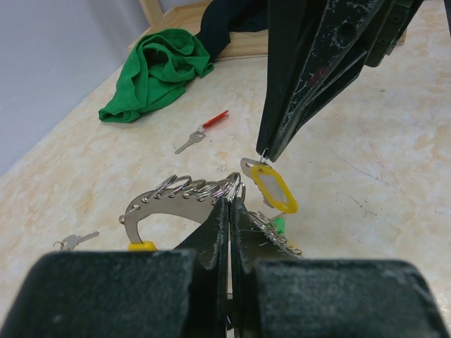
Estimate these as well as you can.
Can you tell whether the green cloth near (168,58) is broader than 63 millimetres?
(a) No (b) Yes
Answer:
b
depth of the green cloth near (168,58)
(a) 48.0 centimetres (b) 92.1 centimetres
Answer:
a
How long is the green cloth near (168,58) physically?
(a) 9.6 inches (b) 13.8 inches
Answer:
a
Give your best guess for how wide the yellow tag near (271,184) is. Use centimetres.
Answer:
1.6 centimetres
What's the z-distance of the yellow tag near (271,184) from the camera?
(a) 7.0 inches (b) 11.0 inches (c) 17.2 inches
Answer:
a
